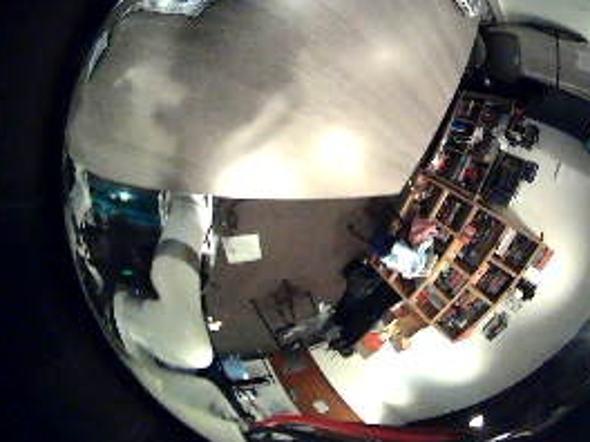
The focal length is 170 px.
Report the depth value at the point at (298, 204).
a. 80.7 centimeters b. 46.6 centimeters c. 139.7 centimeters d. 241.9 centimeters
c
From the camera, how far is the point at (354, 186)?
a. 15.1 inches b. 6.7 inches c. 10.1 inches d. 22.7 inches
a
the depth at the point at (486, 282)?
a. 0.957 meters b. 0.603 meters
a
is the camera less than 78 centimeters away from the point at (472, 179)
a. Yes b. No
b
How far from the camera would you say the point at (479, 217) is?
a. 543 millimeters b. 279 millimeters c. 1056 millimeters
c
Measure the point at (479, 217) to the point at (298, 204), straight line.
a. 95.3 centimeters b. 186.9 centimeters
b
